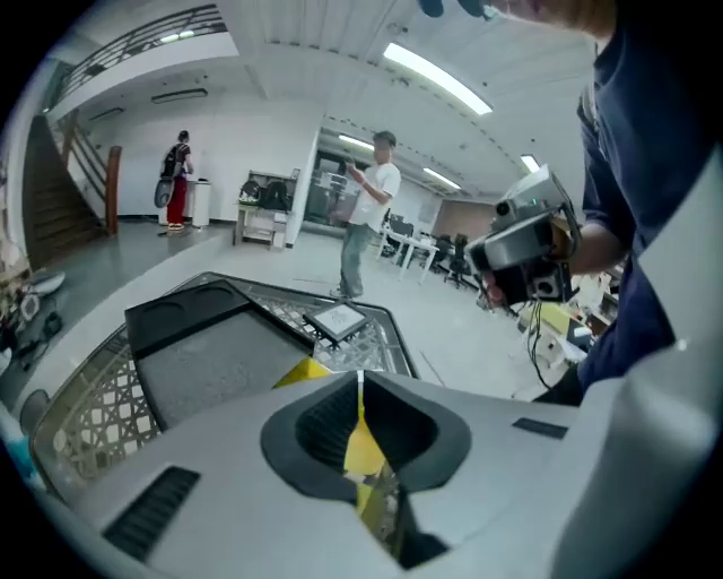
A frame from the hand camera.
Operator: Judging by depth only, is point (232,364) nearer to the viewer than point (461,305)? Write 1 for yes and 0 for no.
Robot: 1
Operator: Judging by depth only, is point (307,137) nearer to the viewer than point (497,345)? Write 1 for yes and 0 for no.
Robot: 0
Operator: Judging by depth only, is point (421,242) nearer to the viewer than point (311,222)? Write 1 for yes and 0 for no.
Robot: 1
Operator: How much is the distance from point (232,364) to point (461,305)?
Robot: Roughly 315 centimeters.
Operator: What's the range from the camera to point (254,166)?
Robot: Roughly 223 centimeters.
